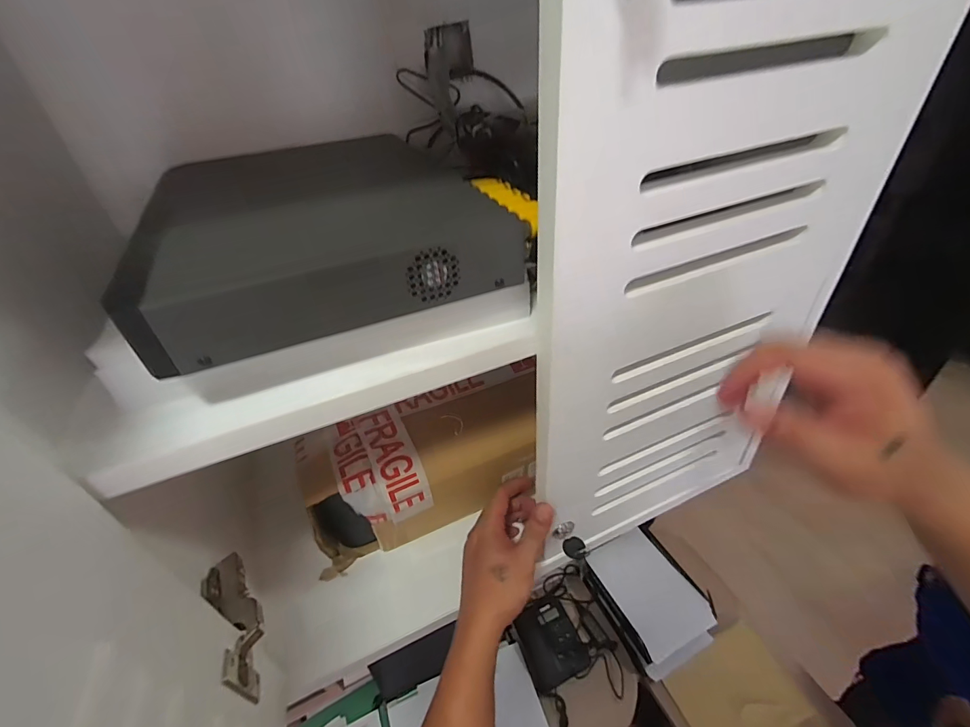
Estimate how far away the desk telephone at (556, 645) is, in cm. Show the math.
Edges: (528, 603), (572, 678)
Actual size parallel to the image plane ≈ 24.5 cm
Size in pixels = √((572 - 528)² + (678 - 603)²) = 87 px
Focal length ≈ 430 px
Depth = focal length × actual size / size in pixels = 430 × 24.5 / 87 = 121.1 cm
